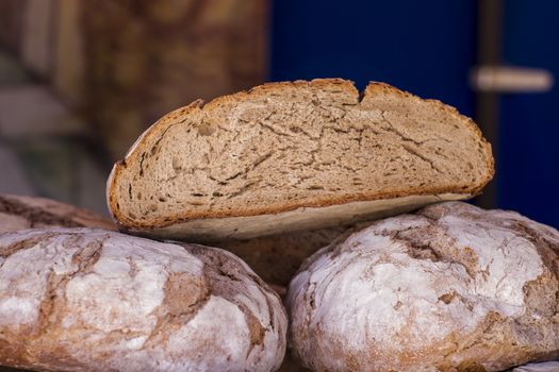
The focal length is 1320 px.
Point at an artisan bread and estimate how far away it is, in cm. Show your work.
Position in the image: (296, 162)
Edges: (108, 184), (484, 142)
Size in the image = √((484 − 108)² + (184 − 142)²) = 378 px
True size ≈ 26.0 cm
Distance = focal length × true size / size in the image = 1320 × 26.0 / 378 = 90.8 cm
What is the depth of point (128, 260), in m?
0.825
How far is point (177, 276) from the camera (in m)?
0.830
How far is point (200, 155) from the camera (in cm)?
88.8
